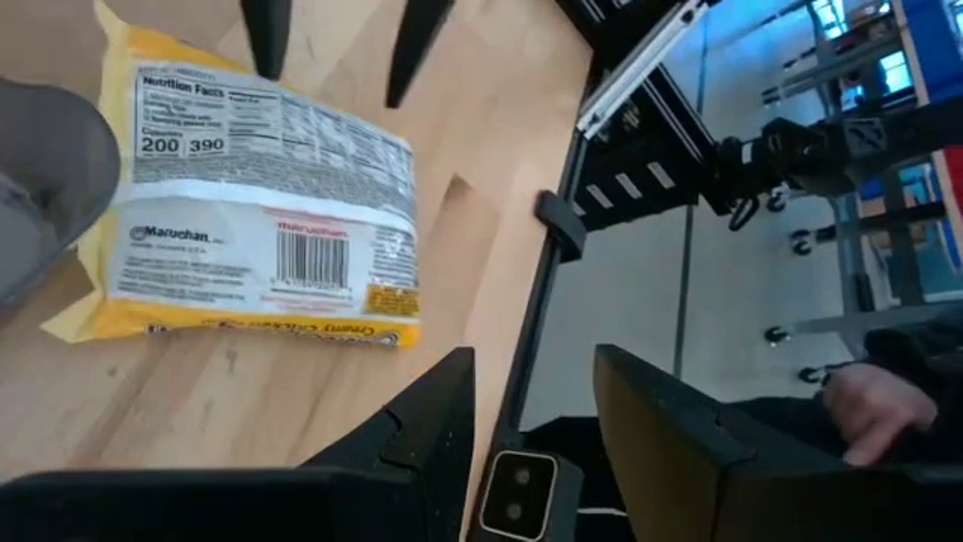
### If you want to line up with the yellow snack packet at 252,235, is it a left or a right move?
Left.

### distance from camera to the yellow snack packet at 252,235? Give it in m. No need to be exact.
0.19 metres.

